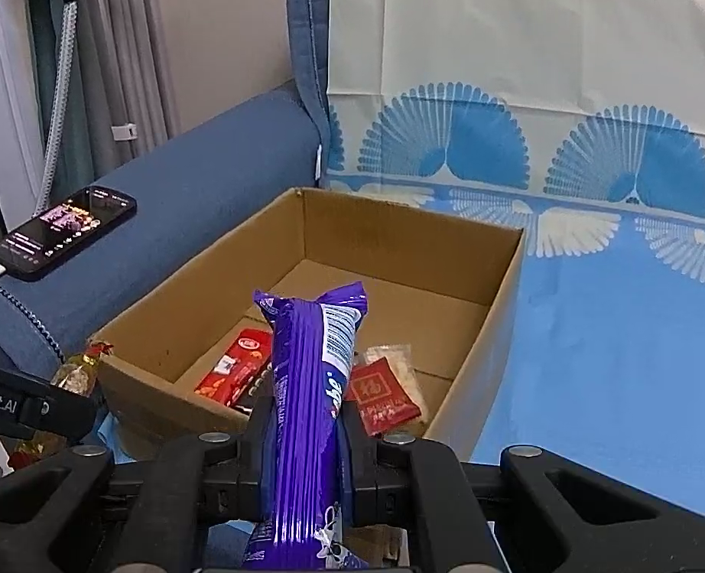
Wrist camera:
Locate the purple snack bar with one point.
(x=306, y=378)
